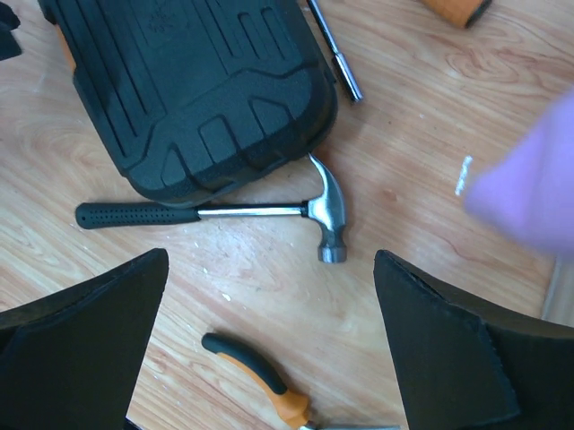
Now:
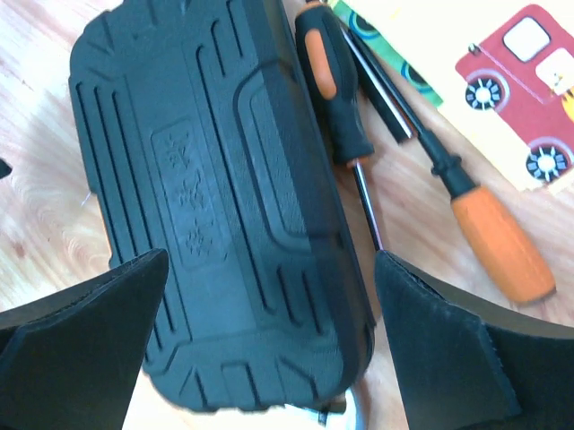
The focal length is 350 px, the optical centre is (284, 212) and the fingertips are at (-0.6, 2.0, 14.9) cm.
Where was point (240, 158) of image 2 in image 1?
out of view
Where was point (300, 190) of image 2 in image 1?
out of view
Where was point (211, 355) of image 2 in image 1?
[187, 121]
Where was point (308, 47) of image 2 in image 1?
out of view
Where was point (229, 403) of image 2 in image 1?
[211, 163]
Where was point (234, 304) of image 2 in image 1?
[202, 63]
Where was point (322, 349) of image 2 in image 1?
[289, 72]
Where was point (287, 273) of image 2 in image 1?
[247, 17]
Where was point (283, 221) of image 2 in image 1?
out of view
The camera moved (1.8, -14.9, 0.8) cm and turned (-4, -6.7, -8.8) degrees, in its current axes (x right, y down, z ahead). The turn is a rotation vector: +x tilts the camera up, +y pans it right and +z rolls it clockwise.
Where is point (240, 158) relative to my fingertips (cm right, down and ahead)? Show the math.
In image 1: out of view, so can't triangulate
Depth ~ 17.7 cm
Right of the camera = (x - centre x) * depth / focal length = (240 - 284) * 17.7 / 350 = -2.2 cm
Down from the camera = (y - centre y) * depth / focal length = (158 - 212) * 17.7 / 350 = -2.7 cm
Offset = (right, down, depth) - fingertips = (-2.2, -2.7, 17.7) - (-0.6, 2.0, 14.9) = (-1.6, -4.7, 2.8) cm
Would closing now pinch that exact spot? no
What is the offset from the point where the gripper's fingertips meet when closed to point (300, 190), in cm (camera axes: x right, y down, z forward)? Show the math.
In image 1: out of view, so can't triangulate
Depth ~ 16.7 cm
Right of the camera = (x - centre x) * depth / focal length = (300 - 284) * 16.7 / 350 = 0.8 cm
Down from the camera = (y - centre y) * depth / focal length = (190 - 212) * 16.7 / 350 = -1.0 cm
Offset = (right, down, depth) - fingertips = (0.8, -1.0, 16.7) - (-0.6, 2.0, 14.9) = (1.4, -3.0, 1.8) cm
Would closing now pinch that exact spot? no
